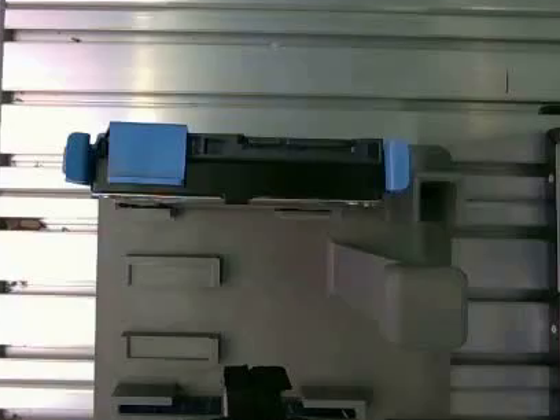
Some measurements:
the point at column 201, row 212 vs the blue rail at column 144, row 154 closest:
blue rail at column 144, row 154
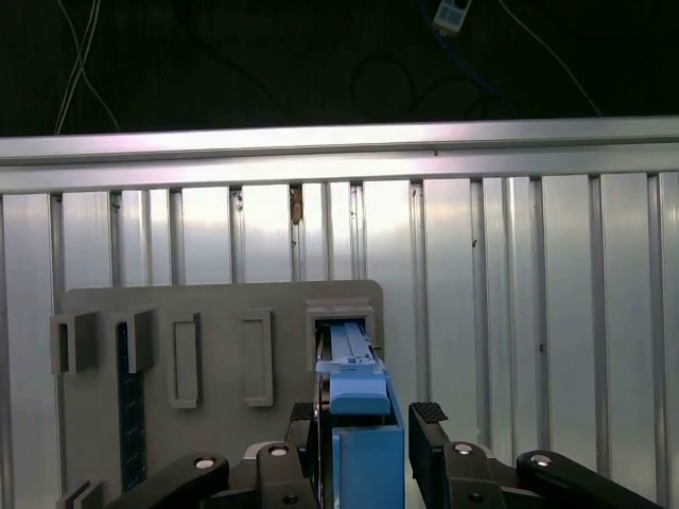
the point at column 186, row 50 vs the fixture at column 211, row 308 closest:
fixture at column 211, row 308
